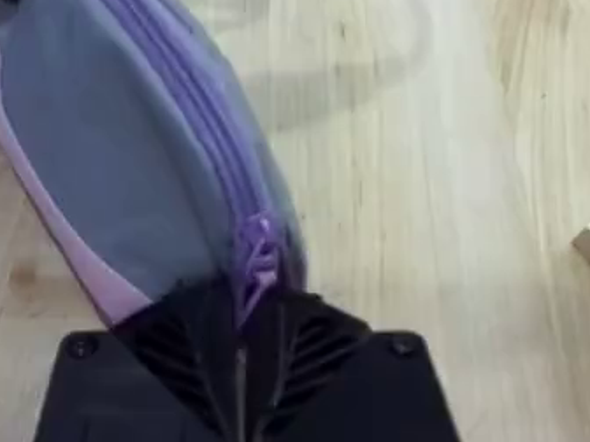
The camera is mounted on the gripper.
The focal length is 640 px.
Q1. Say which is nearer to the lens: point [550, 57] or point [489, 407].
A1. Point [489, 407]

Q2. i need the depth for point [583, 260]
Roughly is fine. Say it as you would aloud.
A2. Twenty-nine centimetres

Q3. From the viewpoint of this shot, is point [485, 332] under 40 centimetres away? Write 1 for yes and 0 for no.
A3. 1

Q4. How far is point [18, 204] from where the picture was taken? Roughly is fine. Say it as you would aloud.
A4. Twenty-eight centimetres

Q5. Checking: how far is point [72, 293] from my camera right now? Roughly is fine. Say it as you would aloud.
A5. Twenty-six centimetres

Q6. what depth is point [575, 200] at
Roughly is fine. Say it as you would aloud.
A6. Thirty-one centimetres

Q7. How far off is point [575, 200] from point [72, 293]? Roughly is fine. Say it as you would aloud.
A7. Twenty-three centimetres

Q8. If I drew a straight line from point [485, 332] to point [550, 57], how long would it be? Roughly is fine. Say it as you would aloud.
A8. Seventeen centimetres

